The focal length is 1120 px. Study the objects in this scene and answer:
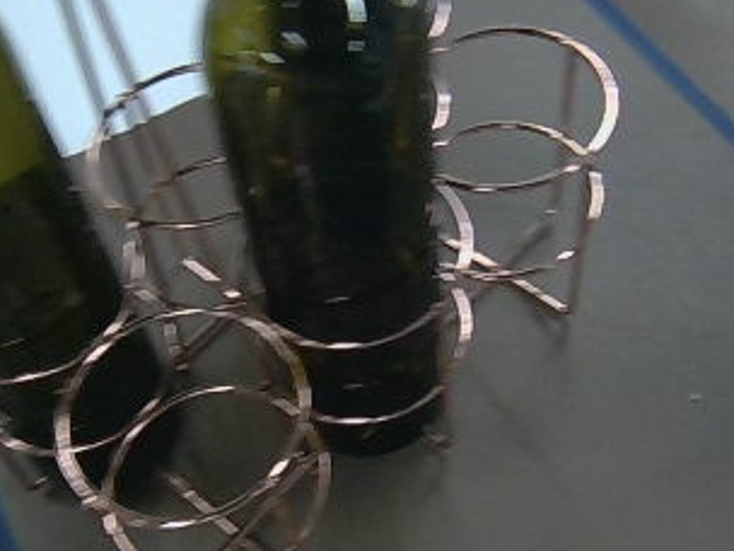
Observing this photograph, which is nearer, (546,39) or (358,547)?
(358,547)

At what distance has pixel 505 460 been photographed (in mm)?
483

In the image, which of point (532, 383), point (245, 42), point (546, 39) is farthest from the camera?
point (546, 39)

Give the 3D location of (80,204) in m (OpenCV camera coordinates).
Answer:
(-0.104, -0.026, 0.413)

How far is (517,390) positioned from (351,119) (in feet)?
0.656

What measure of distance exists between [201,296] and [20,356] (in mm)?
138

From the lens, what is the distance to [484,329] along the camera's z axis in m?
0.522

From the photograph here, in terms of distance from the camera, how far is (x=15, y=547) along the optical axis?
1.567ft

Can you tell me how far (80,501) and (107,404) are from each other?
5.9 cm

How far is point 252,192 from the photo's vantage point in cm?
37.5

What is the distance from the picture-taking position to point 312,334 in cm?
42.0

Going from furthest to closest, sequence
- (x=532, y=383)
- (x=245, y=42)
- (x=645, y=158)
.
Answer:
1. (x=645, y=158)
2. (x=532, y=383)
3. (x=245, y=42)

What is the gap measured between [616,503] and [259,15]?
0.846 feet

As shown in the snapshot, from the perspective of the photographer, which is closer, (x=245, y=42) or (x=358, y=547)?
(x=245, y=42)

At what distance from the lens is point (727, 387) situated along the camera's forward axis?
495 millimetres

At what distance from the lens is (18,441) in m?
0.462

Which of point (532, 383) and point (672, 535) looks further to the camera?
point (532, 383)

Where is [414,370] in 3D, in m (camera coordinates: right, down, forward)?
(0.019, 0.038, 0.446)

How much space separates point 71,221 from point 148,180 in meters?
0.188

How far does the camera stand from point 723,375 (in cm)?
49.8

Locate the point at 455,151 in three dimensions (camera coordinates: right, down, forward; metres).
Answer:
(0.045, -0.063, 0.586)

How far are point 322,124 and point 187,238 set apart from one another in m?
0.237

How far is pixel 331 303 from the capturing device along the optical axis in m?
0.403
